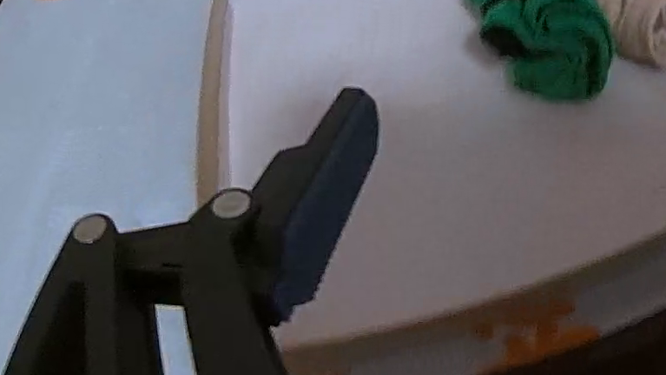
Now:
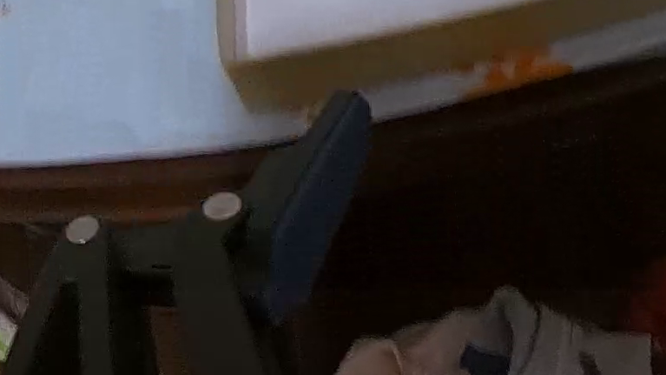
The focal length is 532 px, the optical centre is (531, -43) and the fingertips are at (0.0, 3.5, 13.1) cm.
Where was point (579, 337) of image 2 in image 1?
out of view
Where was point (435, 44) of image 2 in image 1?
[449, 326]
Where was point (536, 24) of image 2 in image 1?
[559, 293]
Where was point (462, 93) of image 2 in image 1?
[480, 369]
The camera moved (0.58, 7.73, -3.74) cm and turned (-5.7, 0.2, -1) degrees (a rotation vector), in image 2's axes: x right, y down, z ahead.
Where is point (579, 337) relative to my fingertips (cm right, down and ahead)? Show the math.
Same point in image 1: out of view, so can't triangulate
Depth ~ 20.5 cm
Right of the camera ~ 2.3 cm
Down from the camera ~ 18.0 cm
From the fingertips = (right, down, depth) - fingertips = (2.3, 18.0, 20.5) - (0.0, 3.5, 13.1) = (2.3, 14.5, 7.4) cm
Between the fingers? no
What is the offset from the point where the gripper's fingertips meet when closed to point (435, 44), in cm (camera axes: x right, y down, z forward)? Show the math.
Same point in image 1: (449, 326)
Lens distortion: too large to triangulate
Depth ~ 19.8 cm
Right of the camera = (x - centre x) * depth / focal length = (435 - 531) * 19.8 / 532 = -3.6 cm
Down from the camera = (y - centre y) * depth / focal length = (44 - (-43)) * 19.8 / 532 = 3.2 cm
From the fingertips = (right, down, depth) - fingertips = (-3.6, 3.2, 19.8) - (0.0, 3.5, 13.1) = (-3.6, -0.3, 6.7) cm
Between the fingers? no
